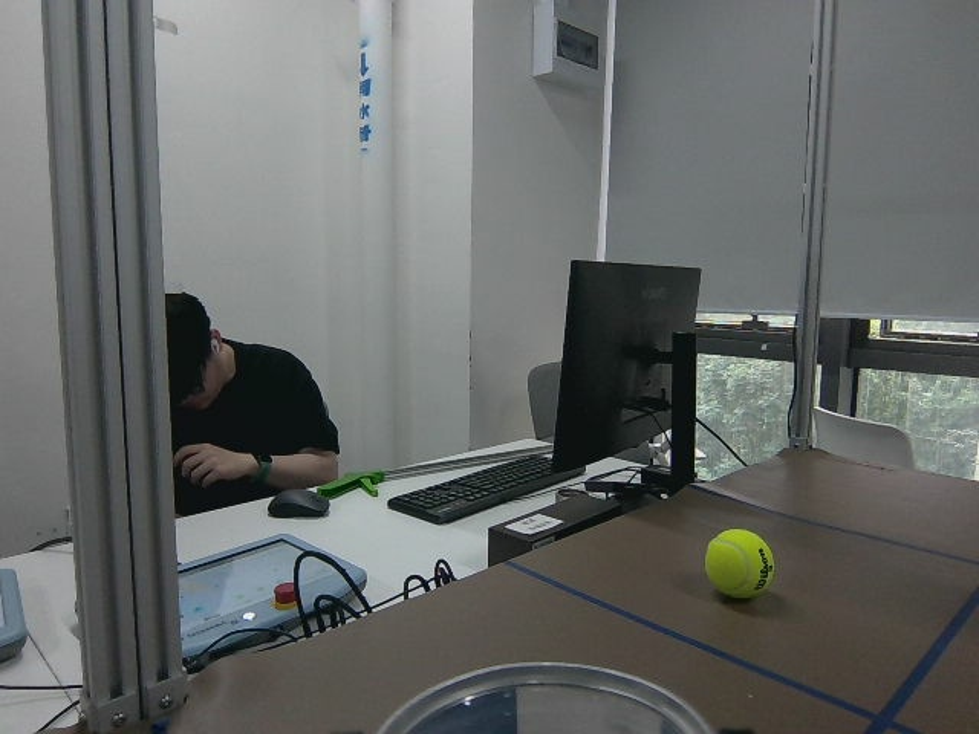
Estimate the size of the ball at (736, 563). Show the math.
Actual size ~ 6.6 cm
Edges: (705, 563), (774, 563)
Apparent size = 774 - 705 = 69 px
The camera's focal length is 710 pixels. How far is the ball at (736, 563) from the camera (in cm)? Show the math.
Depth = focal length * actual size / apparent size = 710 * 6.6 / 69 = 67.9 cm
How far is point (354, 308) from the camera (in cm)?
272.3
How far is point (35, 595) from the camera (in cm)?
94.1
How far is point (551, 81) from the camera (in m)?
2.659
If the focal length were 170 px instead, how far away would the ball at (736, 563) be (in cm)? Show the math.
Depth = focal length * actual size / apparent size = 170 * 6.6 / 69 = 16.3 cm
